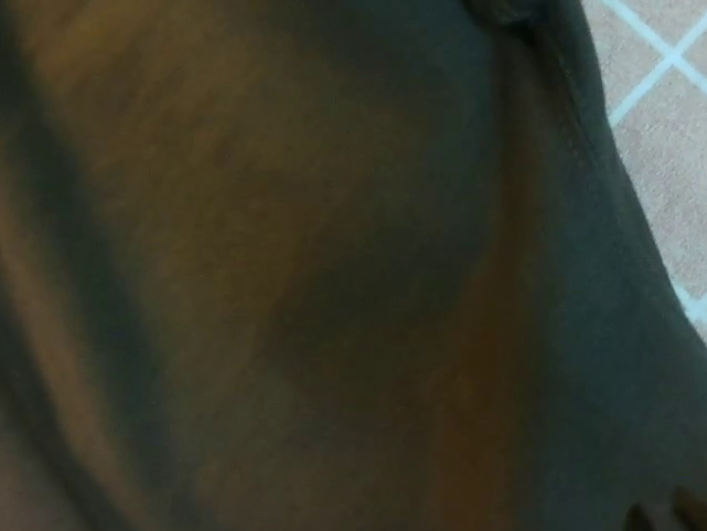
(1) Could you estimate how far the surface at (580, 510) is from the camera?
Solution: It's 9.6 inches away.
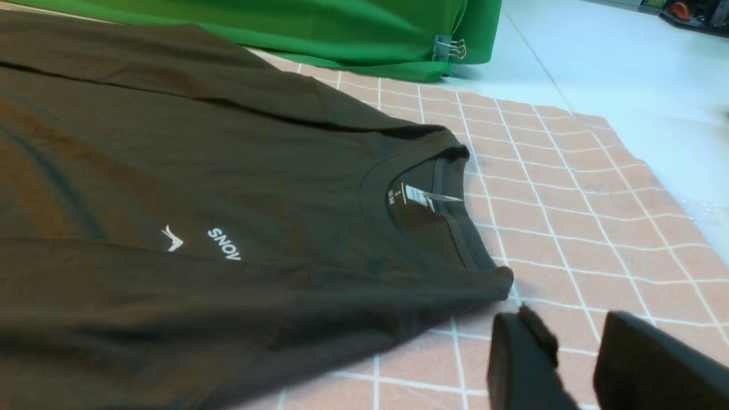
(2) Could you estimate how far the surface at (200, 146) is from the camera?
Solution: It's 16.8 inches away.
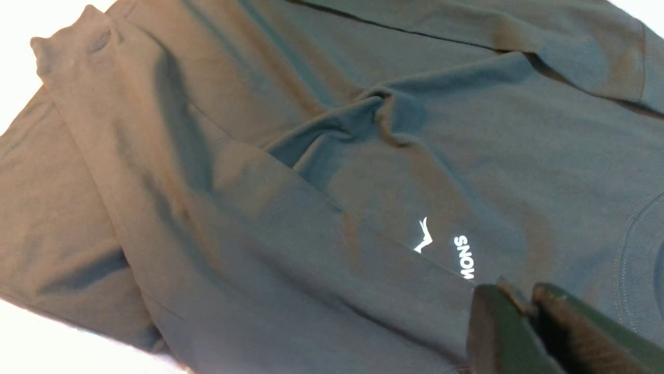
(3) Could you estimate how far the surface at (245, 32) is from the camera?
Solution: It's 19.0 inches away.
